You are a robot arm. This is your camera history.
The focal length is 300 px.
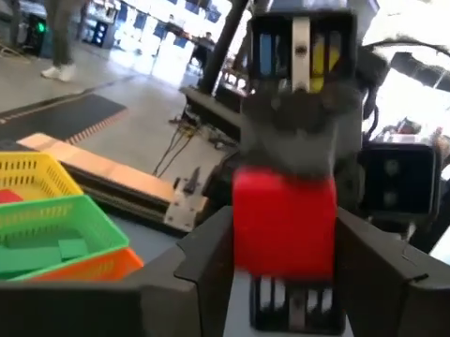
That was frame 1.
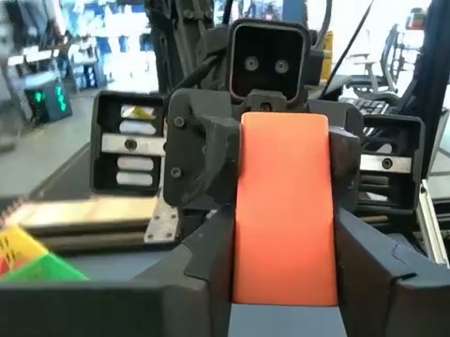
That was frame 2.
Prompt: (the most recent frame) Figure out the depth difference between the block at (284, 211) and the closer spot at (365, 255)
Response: about 0.02 m

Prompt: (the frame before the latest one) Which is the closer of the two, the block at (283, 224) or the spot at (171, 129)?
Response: the block at (283, 224)

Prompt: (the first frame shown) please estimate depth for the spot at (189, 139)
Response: about 3.47 m

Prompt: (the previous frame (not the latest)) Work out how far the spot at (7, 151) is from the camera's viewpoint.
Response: about 0.52 m

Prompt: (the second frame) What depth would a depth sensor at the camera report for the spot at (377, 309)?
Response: about 0.06 m

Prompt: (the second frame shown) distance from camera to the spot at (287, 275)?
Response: about 0.08 m

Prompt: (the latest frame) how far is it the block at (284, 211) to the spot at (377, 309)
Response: about 0.04 m

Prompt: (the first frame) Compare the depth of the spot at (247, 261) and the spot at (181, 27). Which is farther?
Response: the spot at (181, 27)

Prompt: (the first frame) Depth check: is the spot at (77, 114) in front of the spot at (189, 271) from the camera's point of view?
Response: no

